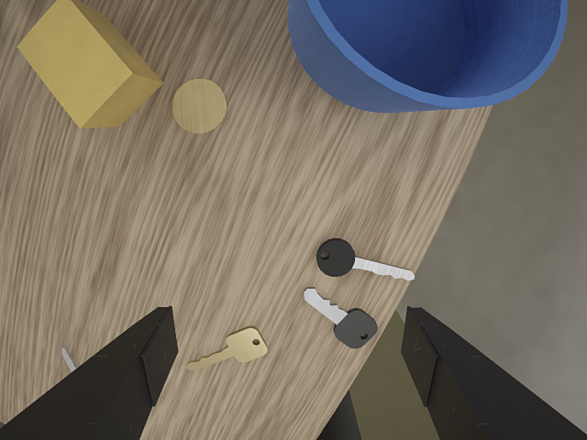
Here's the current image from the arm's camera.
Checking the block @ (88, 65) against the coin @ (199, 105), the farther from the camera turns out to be the coin.
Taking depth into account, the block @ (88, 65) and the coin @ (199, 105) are 56 millimeters apart.
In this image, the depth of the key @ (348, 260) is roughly 193 millimeters.
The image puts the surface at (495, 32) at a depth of 139 millimeters.
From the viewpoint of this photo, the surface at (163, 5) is 164 millimeters away.
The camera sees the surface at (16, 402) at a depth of 215 millimeters.
